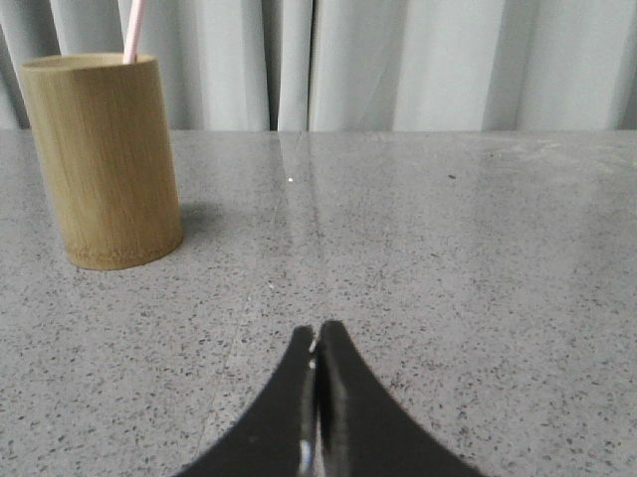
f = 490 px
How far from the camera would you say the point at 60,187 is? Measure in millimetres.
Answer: about 304 mm
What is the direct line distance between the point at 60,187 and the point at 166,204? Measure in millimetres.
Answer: about 64 mm
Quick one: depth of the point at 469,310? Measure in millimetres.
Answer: about 281 mm
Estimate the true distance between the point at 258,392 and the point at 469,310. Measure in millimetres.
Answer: about 130 mm
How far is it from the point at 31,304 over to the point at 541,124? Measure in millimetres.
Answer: about 638 mm
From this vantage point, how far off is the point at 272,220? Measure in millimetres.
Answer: about 402 mm
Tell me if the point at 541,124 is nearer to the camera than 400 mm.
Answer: no
